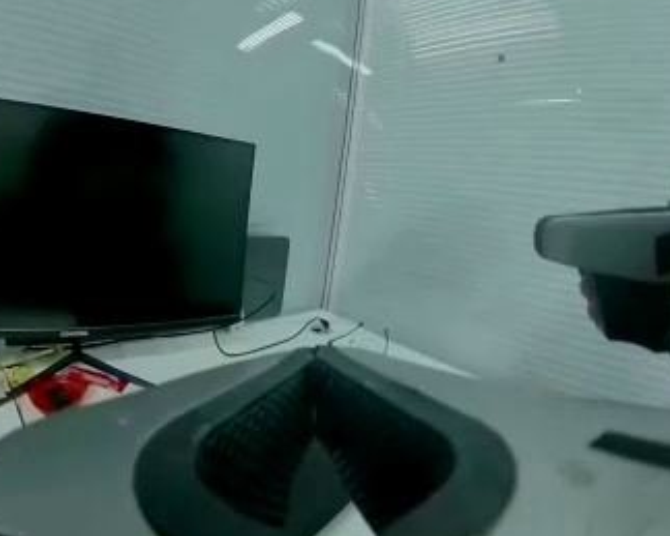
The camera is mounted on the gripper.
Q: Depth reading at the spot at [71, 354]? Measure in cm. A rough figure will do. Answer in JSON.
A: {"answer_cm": 48}
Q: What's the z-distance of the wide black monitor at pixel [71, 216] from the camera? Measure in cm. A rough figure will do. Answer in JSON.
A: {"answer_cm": 37}
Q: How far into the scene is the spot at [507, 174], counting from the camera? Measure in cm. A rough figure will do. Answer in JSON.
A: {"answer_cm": 69}
